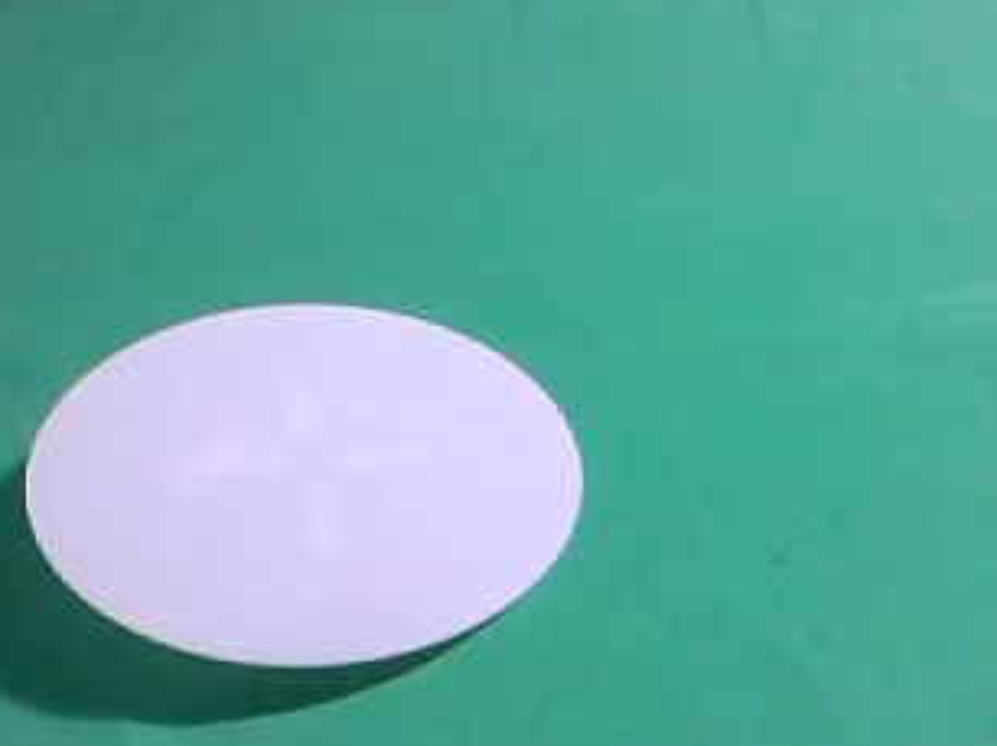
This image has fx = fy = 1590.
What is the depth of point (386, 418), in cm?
35.8
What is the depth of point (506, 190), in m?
0.450
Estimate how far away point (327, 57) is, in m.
0.522
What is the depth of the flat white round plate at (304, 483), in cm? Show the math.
Actual size ≈ 11.7 cm
Opposite edges: (27, 485), (581, 485)
Size in the image = 581 − 27 = 554 px
Depth = focal length × actual size / size in the image = 1590 × 11.7 / 554 = 33.6 cm
